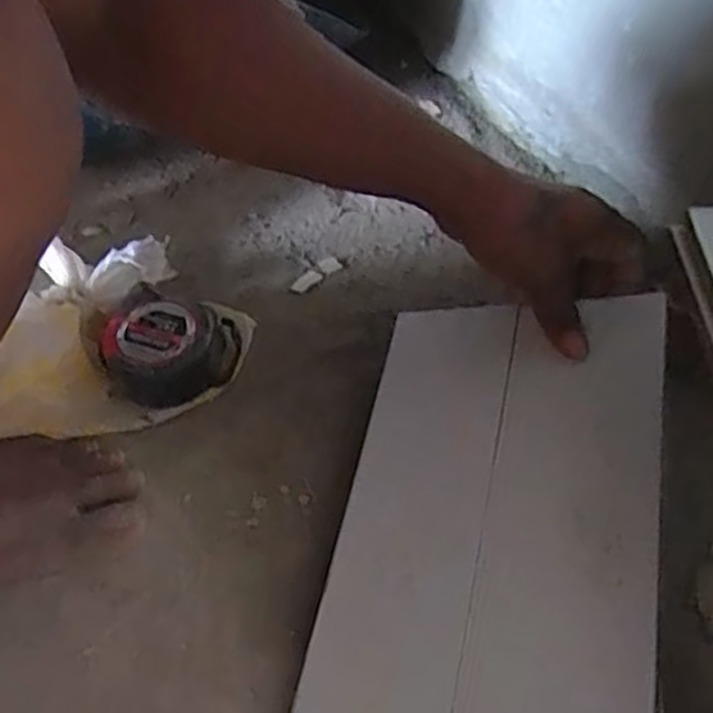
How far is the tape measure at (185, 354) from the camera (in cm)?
50.7
